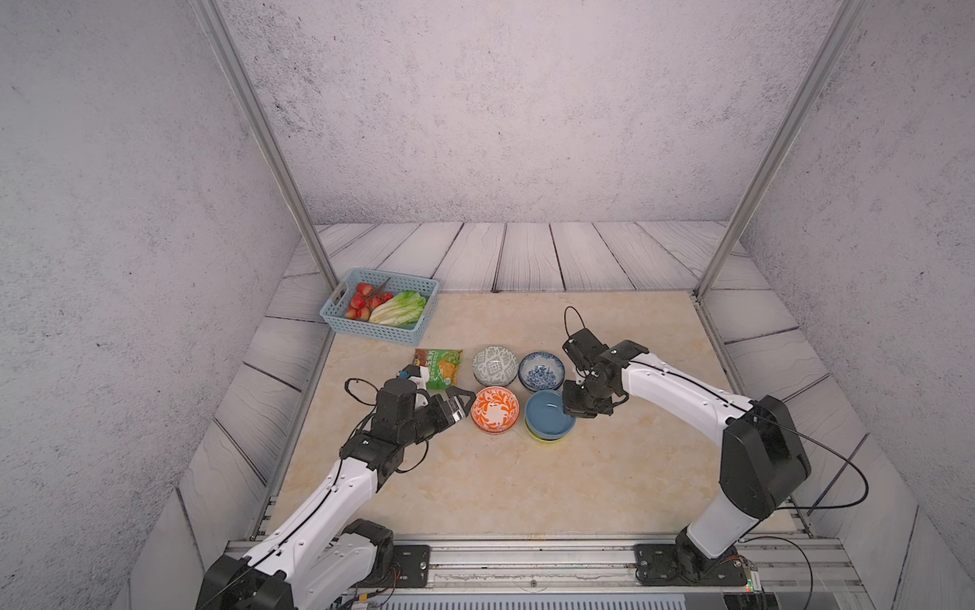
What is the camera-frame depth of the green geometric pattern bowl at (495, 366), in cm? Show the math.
Edges: (475, 356), (515, 376)
Real span ≈ 11.5 cm
Span in pixels = sqrt((515 - 475)^2 + (376 - 356)^2) = 45 px
Focal length ≈ 380 px
Distance from the camera = focal length * real span / span in pixels = 380 * 11.5 / 45 = 97.1 cm
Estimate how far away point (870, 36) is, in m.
0.701
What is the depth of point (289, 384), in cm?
99.5
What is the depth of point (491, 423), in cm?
91.9
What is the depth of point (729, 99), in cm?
84.9
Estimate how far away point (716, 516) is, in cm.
57.1
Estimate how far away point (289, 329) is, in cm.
100.0
